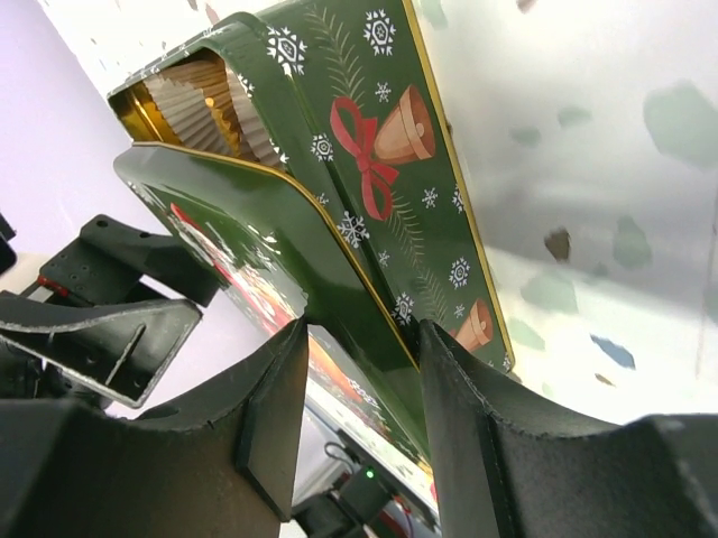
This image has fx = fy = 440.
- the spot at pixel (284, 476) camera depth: 10.2 cm
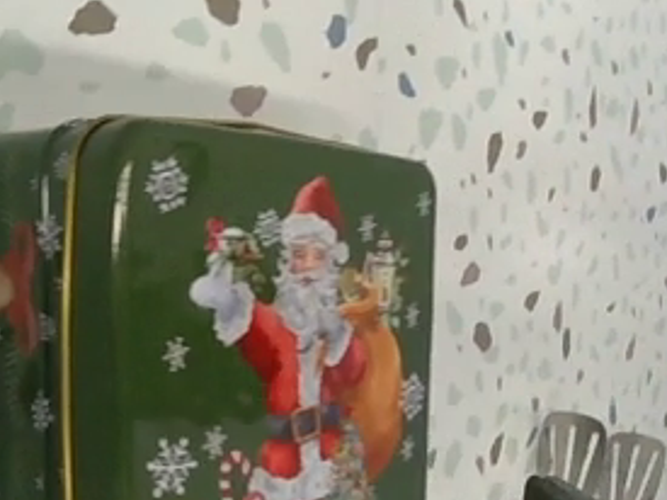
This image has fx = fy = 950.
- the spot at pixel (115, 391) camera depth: 23.4 cm
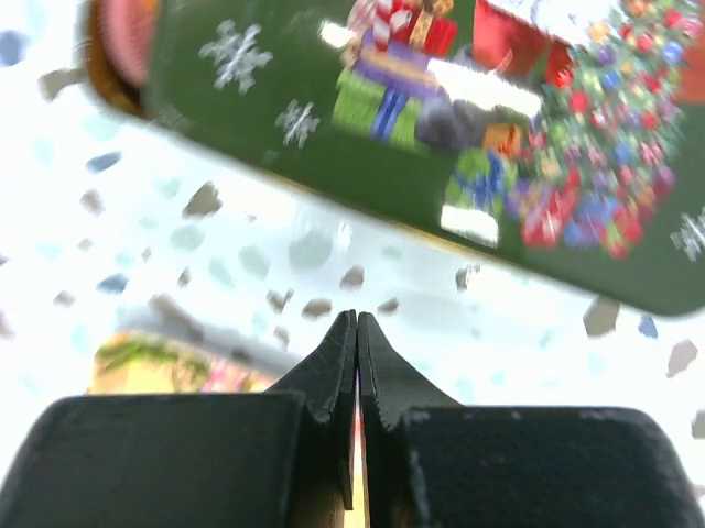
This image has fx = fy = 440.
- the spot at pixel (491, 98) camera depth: 10.2 cm
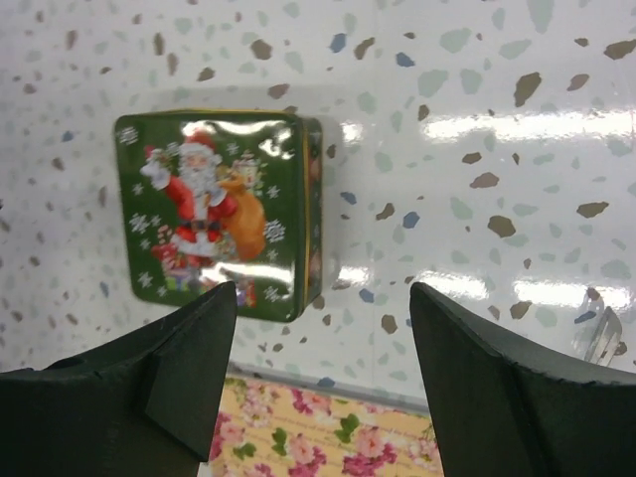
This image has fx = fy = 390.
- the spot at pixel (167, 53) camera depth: 37.4 cm
